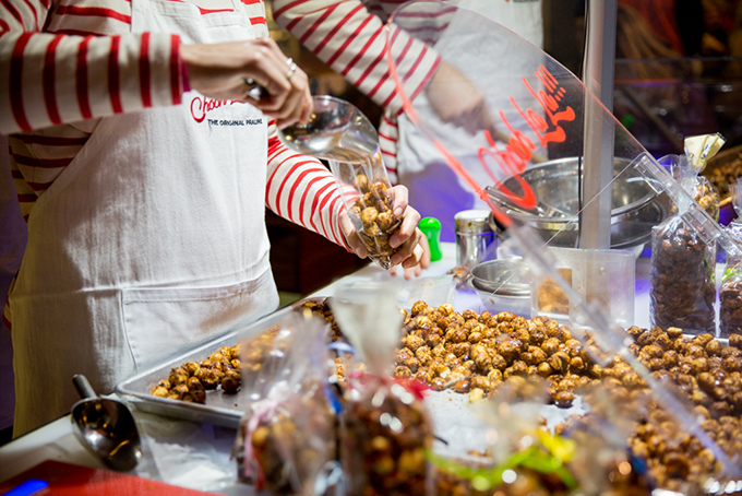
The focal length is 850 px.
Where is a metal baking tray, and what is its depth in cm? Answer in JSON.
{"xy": [214, 399], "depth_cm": 139.8}
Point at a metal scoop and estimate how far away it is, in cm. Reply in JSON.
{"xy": [334, 132], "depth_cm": 137.6}
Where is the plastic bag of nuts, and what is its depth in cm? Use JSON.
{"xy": [682, 279], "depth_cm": 158.8}
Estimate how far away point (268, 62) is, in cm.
121.6
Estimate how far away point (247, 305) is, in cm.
176.9
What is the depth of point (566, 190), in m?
2.106
